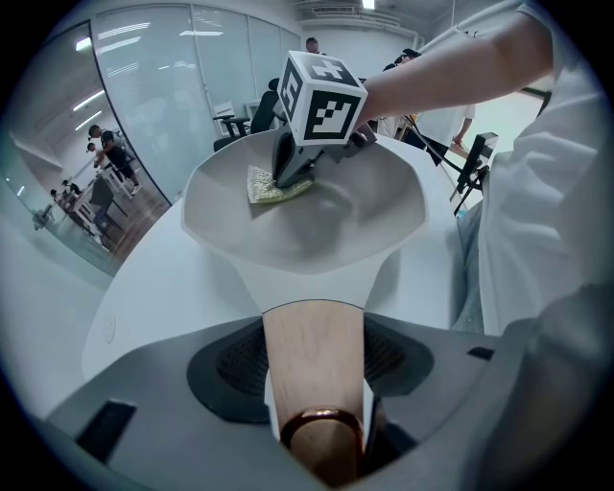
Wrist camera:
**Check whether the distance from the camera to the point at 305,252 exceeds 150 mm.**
yes

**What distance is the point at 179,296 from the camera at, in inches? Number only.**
6.4

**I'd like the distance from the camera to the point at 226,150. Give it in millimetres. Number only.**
203

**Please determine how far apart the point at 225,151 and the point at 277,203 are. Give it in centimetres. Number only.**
13.1

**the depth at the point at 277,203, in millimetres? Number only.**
249

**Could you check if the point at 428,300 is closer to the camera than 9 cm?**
no

